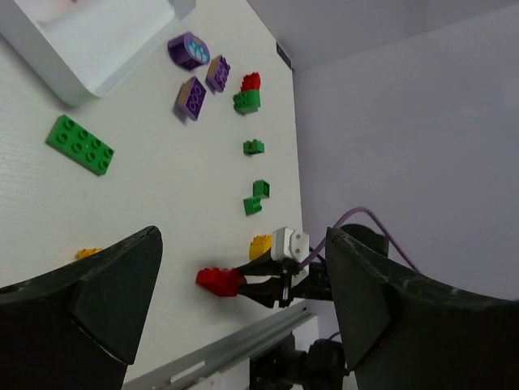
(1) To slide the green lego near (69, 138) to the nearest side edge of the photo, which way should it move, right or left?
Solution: left
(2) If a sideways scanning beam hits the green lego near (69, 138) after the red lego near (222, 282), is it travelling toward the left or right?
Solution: left
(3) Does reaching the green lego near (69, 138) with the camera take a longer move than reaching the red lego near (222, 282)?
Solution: no
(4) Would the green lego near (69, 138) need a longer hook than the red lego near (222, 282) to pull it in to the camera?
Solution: no
